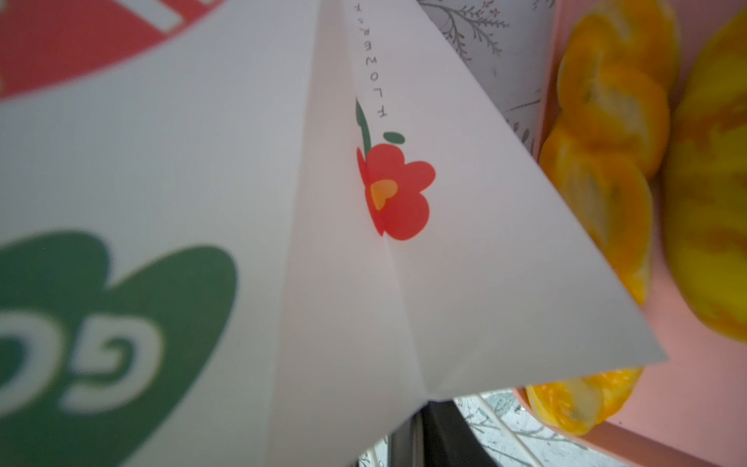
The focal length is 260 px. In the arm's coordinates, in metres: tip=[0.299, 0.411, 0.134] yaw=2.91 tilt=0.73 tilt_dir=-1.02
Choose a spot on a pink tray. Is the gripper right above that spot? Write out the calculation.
Pink tray: at (681, 422)
Going straight down, the gripper lands at: (451, 304)
Error right in the picture ≈ 0.112 m
Error up in the picture ≈ -0.041 m
Picture right, in the arm's axes = (cos(yaw), sin(yaw)) = (cos(2.91), sin(2.91)) = (-0.973, 0.230)
Picture up, in the arm's axes = (-sin(yaw), cos(yaw)) = (-0.230, -0.973)
Move = error right * picture right + error up * picture up = 0.112 * (-0.973, 0.230) + (-0.041) * (-0.230, -0.973) = (-0.100, 0.066) m
Target = tip + move = (0.299, 0.411) + (-0.100, 0.066) = (0.199, 0.477) m
Length of the move = sqrt((-0.100)^2 + 0.066^2) = 0.120 m
Lined up (within 0.02 m)? 0.120 >= 0.02, so no
